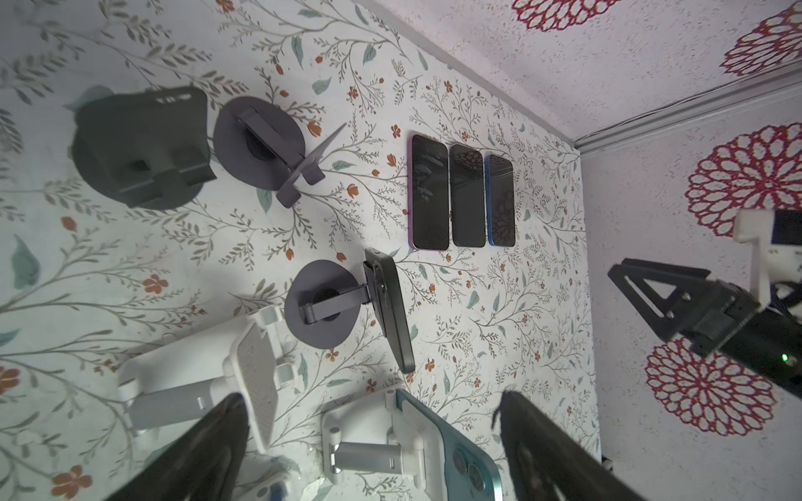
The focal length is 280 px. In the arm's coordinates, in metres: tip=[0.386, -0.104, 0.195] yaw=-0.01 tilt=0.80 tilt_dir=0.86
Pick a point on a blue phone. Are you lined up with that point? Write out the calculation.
Blue phone: at (472, 470)
Where the gripper would land, going straight down: (264, 337)
Offset right in the picture ≈ 0.121 m
Offset up in the picture ≈ -0.085 m
Picture right, in the arm's axes = (cos(yaw), sin(yaw)) = (cos(-0.01), sin(-0.01)) = (1.000, -0.010)
Picture up, in the arm's axes = (-sin(yaw), cos(yaw)) = (0.010, 1.000)
Move = offset right * picture right + offset up * picture up = 0.121 * (1.000, -0.010) + (-0.085) * (0.010, 1.000) = (0.120, -0.086) m
Goal = tip + move = (0.386, -0.104) + (0.120, -0.086) = (0.506, -0.190) m
Distance to move = sqrt(0.120^2 + (-0.086)^2) = 0.148 m
Lined up (within 0.02 m)? 0.148 >= 0.02, so no
